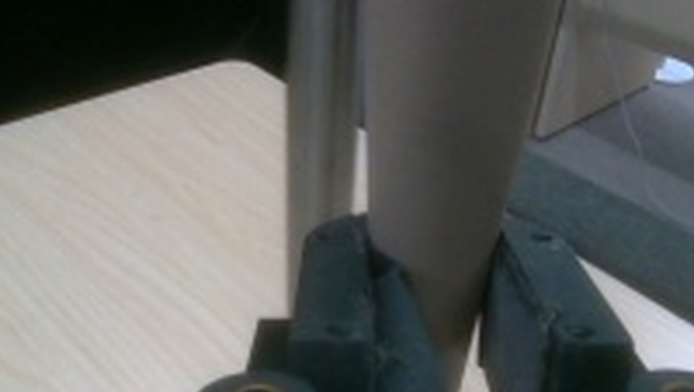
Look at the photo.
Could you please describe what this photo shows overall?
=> Two dark gripper fingers are at the bottom of the view, on either side of a smooth grey-brown upright object. Another greyish upright piece stands behind it to the left, and a pale surface with a wood-grain pattern lies beyond. The upper left is very dark, and there are grey and brownish shapes on the right.
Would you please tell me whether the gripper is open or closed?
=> Partly open, around an upright object
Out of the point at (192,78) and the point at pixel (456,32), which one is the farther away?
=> the point at (192,78)
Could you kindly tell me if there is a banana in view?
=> No, there isn't a banana in view.
